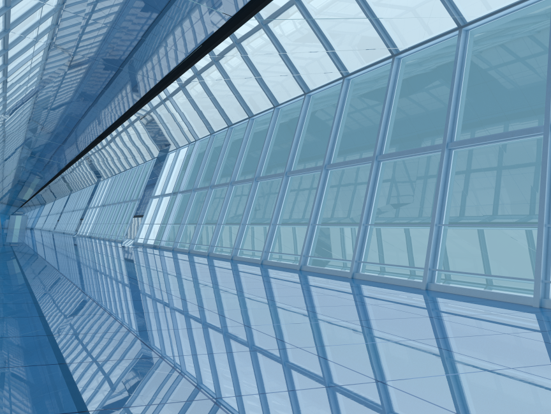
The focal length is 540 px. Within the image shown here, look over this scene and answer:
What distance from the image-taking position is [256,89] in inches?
515

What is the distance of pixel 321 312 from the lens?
6.22m

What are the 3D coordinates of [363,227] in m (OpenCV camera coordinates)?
(1.69, 0.35, 10.97)

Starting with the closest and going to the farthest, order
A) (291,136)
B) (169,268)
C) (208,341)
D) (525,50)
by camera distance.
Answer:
(208,341) → (169,268) → (291,136) → (525,50)

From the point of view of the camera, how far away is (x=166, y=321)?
5336 millimetres

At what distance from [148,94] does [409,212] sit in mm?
36020

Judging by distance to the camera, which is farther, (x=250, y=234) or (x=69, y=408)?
(x=250, y=234)

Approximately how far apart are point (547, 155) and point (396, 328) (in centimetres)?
375

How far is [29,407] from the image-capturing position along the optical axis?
281 cm

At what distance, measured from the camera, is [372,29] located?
28.9 feet

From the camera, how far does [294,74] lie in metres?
11.8

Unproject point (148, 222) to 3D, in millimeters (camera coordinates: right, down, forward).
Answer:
(-5326, 598, 23682)

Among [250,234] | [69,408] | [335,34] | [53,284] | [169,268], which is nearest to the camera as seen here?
[69,408]

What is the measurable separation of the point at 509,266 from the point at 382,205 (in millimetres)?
14478

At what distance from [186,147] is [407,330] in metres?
20.2

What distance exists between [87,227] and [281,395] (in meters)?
40.1

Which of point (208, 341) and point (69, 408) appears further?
point (208, 341)

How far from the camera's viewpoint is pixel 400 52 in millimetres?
11189

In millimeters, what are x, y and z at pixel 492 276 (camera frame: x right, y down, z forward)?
(2911, 859, 7948)

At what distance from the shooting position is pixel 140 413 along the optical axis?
2786mm

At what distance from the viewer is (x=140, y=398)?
301 centimetres

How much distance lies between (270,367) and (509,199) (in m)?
51.9

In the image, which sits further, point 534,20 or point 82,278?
point 534,20
